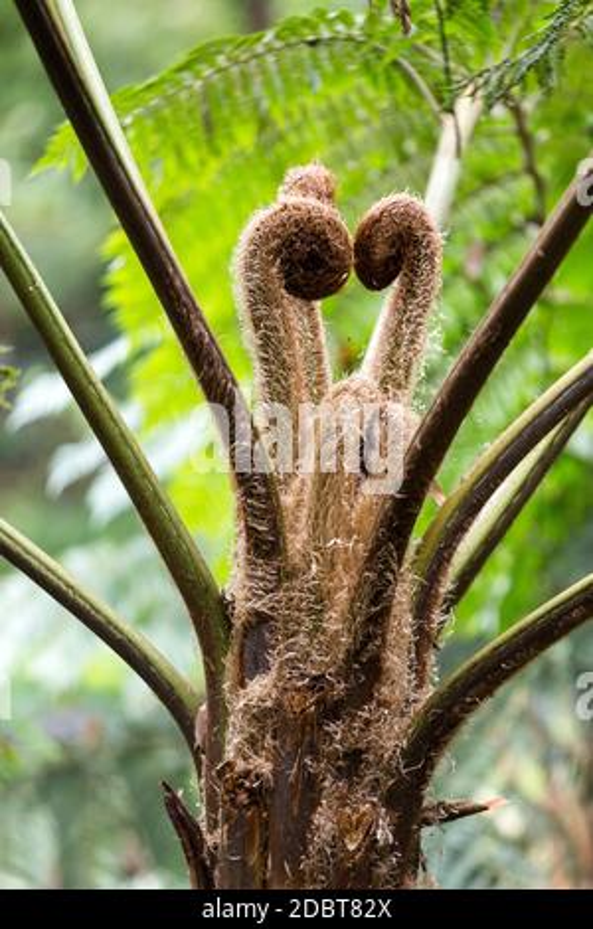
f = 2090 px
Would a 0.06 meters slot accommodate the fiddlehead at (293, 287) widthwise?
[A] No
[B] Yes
[A] No
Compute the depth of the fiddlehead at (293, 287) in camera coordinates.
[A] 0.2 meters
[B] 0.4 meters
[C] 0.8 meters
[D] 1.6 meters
[D] 1.6 meters
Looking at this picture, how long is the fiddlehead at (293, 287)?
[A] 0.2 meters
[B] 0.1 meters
[A] 0.2 meters
